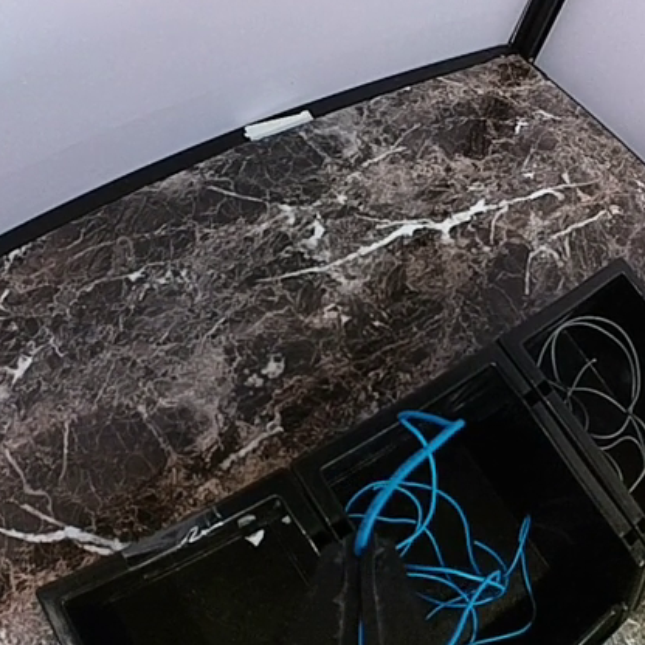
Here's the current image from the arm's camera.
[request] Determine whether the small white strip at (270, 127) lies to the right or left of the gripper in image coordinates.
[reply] left
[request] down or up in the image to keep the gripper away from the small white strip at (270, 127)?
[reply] down
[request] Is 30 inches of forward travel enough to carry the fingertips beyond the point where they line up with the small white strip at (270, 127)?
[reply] yes
